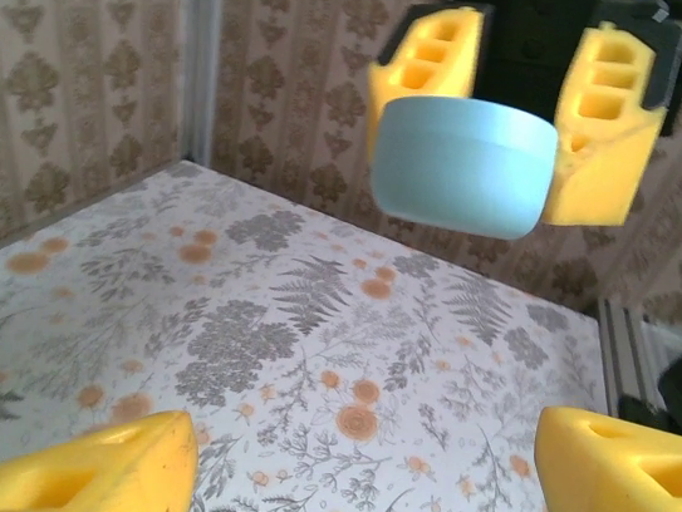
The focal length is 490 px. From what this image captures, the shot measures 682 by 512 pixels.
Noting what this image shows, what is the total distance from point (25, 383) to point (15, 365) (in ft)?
0.083

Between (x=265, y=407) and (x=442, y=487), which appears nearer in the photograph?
(x=442, y=487)

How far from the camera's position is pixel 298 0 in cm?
71.1

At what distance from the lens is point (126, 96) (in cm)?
71.1

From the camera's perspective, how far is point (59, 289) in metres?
0.534

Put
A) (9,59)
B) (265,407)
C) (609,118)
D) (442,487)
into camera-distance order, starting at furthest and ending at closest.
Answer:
(9,59) > (265,407) > (442,487) > (609,118)

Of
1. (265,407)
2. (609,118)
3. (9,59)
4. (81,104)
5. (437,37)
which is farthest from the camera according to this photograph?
(81,104)

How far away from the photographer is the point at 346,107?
29.83 inches

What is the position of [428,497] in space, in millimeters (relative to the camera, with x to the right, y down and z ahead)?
(76, 208, 418)

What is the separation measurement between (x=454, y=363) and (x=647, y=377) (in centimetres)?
26.6

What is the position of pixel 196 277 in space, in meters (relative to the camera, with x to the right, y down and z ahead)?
(-0.173, 0.026, 0.593)

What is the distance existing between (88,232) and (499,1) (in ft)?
1.933

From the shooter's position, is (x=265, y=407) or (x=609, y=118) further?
(x=265, y=407)

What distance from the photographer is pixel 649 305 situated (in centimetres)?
71.7

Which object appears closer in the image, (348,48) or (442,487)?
(442,487)

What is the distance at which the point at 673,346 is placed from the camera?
0.676 metres

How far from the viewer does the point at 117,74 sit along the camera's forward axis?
68.0 cm

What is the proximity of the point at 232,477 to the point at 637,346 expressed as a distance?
56.3cm

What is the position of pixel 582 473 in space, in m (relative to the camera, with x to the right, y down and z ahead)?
(0.037, 0.033, 0.073)

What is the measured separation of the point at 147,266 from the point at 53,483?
1.823 feet

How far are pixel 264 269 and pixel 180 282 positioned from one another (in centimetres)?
10.6

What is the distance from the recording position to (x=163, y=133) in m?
0.823

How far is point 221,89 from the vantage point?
2.715 ft
